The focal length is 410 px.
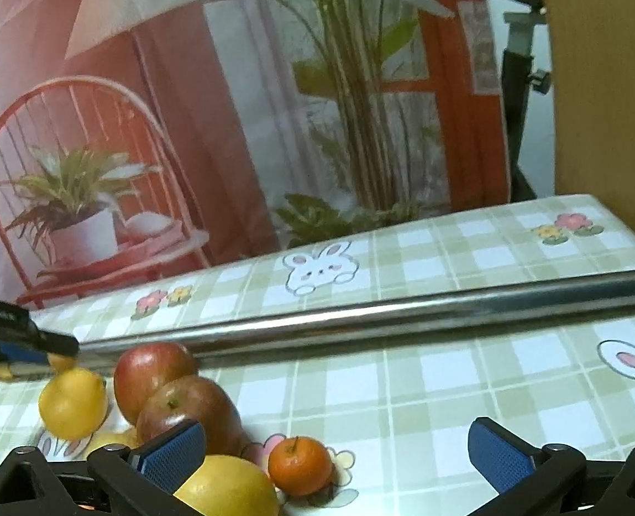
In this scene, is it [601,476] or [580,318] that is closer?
[601,476]

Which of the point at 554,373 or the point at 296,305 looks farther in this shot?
the point at 296,305

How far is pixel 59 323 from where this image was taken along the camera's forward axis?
1.555 ft

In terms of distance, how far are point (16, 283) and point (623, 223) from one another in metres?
1.011

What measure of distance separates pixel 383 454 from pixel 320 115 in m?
0.484

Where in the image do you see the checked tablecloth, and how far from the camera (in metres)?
(466, 380), 0.241 metres

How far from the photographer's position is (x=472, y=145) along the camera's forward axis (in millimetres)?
585

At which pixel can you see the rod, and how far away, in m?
(411, 308), 0.279 m

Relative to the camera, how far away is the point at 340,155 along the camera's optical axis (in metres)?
0.607

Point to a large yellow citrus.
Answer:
[231, 494]

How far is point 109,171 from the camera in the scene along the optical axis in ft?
1.966

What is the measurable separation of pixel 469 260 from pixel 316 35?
378mm

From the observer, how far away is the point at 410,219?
0.645 m

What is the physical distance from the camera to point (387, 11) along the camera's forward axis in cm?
49.4

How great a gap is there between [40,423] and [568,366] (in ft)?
1.486

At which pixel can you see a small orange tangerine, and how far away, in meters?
[300,464], 0.195 meters

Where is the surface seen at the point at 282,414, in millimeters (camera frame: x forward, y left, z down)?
(259, 24, 103)

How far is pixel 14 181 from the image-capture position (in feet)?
1.918

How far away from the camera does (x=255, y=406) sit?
0.272 metres

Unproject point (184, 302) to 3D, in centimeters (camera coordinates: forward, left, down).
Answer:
(42.4, 14.2, 4.4)

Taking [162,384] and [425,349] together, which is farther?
[425,349]
